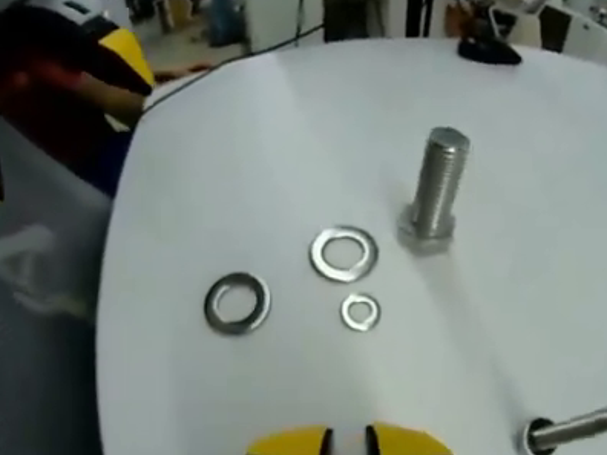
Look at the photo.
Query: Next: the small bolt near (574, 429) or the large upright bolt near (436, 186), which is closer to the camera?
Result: the small bolt
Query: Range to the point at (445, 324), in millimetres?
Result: approx. 138 millimeters
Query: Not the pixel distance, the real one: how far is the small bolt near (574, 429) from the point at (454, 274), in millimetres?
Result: approx. 101 millimeters
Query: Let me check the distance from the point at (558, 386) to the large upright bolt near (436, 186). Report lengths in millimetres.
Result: approx. 115 millimeters
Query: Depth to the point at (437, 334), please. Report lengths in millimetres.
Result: approx. 135 millimeters
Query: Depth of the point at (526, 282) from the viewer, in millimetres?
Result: approx. 146 millimeters
